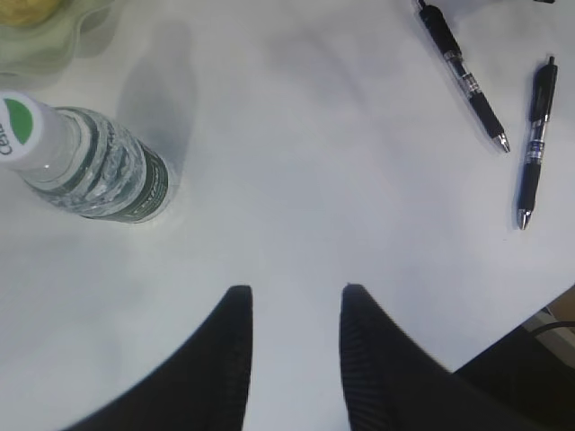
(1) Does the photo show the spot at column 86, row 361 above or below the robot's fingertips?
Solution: below
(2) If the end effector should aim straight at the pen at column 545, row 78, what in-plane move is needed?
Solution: right by 20.9 cm, up by 3.4 cm
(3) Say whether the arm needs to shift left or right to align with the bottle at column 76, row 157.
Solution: left
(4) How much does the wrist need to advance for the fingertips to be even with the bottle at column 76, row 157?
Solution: 11.6 cm
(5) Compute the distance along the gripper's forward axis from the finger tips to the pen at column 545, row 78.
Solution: 28.1 cm
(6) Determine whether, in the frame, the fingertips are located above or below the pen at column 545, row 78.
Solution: below
